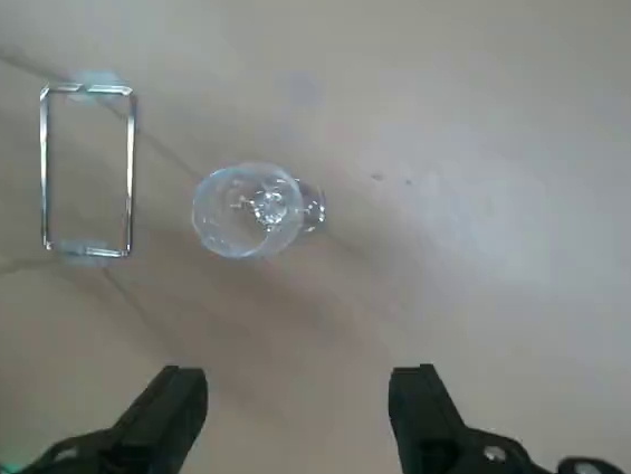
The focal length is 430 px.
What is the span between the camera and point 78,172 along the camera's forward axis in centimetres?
53.6

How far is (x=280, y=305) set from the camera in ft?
1.69

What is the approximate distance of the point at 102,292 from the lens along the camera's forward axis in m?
0.55

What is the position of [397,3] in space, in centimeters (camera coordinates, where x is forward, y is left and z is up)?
(45.5, -8.7, 24.9)

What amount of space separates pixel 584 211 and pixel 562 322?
12.2cm

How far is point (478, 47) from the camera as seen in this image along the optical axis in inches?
17.57

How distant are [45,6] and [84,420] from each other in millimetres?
520

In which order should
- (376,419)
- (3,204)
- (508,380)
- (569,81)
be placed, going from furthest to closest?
(3,204), (376,419), (508,380), (569,81)

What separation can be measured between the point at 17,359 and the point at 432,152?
0.59m

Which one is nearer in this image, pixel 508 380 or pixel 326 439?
pixel 508 380

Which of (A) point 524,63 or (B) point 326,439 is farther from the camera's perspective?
(B) point 326,439

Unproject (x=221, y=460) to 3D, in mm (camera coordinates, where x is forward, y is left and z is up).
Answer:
(550, 119, -283)

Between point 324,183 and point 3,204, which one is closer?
point 324,183

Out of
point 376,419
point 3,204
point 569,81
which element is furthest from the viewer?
point 3,204

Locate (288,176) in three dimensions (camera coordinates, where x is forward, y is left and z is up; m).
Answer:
(0.493, 0.030, 0.069)

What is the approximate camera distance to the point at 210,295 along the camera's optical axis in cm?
52.6

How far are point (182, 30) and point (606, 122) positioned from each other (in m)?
0.47

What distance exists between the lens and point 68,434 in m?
0.58

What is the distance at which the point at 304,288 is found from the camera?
0.51 metres

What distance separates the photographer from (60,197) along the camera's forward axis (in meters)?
0.54

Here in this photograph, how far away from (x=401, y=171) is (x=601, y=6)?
25.7 cm

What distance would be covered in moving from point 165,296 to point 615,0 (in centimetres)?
58.8

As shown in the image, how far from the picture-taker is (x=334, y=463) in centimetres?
52.5
